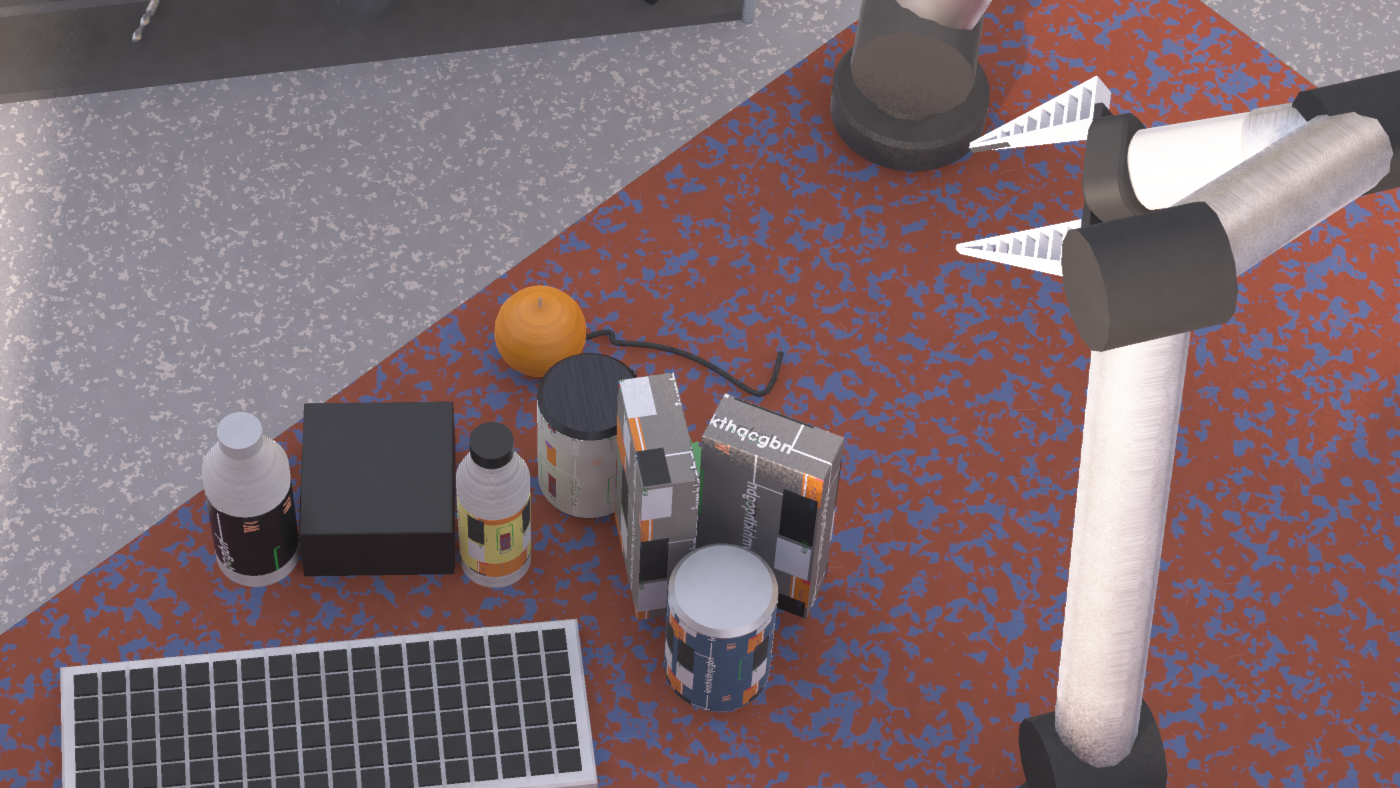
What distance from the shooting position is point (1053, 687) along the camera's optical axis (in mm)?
2160

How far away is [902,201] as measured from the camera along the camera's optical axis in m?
2.402

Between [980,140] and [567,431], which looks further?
[567,431]

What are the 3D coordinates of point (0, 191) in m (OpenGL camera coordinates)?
(-0.742, 0.215, -3.271)

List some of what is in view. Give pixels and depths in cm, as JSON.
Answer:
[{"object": "box", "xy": [654, 487], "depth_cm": 203.9}, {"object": "keyboard", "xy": [339, 715], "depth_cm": 210.8}]

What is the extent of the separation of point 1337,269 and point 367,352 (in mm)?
1150

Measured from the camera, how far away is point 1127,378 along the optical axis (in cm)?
170.1

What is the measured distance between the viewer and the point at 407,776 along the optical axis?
2083mm

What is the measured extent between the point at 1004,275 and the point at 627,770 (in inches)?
20.29

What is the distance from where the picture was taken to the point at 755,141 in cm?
243.0

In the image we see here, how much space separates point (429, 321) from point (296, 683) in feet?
3.626

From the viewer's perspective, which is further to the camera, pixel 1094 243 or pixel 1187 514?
pixel 1187 514

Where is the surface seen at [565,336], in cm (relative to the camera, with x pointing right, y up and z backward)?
(-9.8, 4.2, -225.3)

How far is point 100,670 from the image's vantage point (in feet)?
6.969

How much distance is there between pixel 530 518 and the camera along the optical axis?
216.0 centimetres

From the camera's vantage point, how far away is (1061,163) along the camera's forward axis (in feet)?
7.969

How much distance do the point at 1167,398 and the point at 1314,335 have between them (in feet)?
2.167

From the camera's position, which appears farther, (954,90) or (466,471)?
(954,90)
